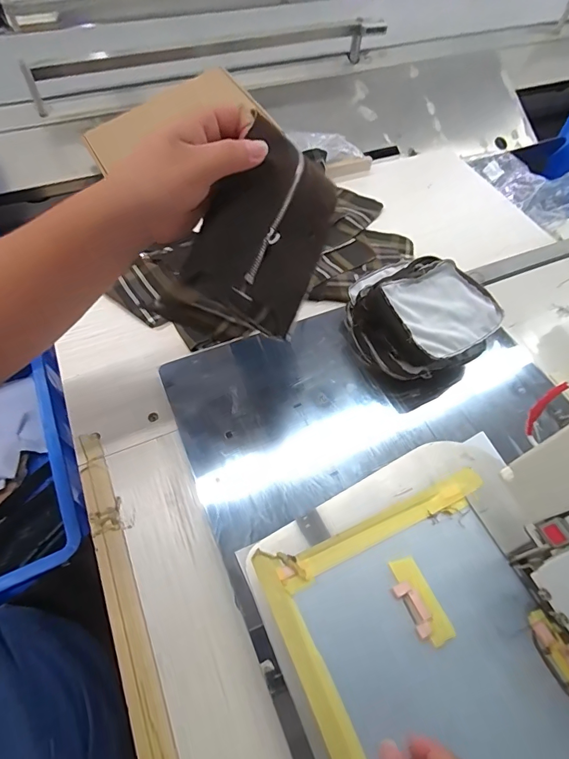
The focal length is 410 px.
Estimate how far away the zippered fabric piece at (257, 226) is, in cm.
35.5
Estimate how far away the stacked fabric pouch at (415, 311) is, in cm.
52.1
